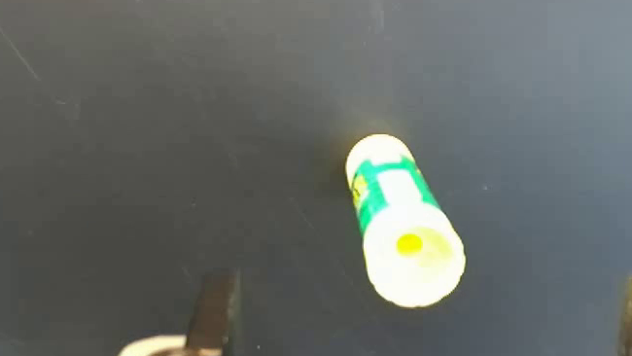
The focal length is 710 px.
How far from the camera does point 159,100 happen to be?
0.323 m

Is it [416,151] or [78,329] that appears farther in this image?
[78,329]

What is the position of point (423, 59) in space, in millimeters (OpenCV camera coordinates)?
(47, -52, 319)

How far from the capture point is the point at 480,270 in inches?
13.74

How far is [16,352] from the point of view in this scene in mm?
361

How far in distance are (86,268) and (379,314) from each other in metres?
0.147

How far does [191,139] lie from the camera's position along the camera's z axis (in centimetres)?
32.9

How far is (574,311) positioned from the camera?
1.168 ft

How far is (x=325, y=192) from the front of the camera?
33.7 cm

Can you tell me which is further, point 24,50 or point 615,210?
point 615,210

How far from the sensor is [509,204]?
33.9cm

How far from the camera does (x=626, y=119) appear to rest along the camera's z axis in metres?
0.328

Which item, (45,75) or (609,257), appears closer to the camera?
(45,75)

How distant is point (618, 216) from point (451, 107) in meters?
0.098

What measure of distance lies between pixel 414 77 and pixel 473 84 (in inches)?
1.03

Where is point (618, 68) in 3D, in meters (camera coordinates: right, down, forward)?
(0.133, -0.048, 0.321)

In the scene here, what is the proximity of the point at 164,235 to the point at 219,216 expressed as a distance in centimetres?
2.9

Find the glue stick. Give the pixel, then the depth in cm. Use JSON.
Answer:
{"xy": [398, 188], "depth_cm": 25.1}
